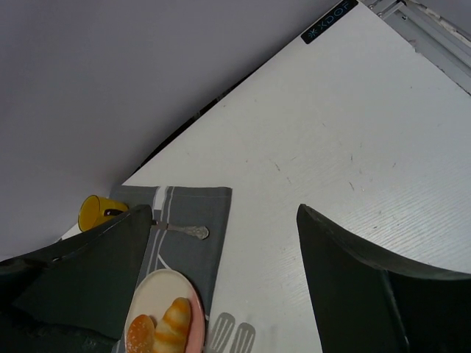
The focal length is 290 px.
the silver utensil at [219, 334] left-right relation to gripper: left
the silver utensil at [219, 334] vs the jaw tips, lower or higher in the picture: lower
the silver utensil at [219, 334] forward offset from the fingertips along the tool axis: 2.1 centimeters
